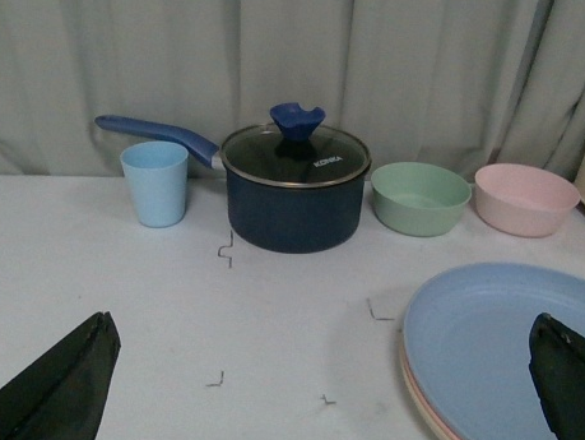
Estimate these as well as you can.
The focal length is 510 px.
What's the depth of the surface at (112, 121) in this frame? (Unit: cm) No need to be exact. ~62 centimeters
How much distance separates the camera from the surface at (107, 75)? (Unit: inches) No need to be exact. ~23 inches
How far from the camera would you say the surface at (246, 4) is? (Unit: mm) ~545 millimeters
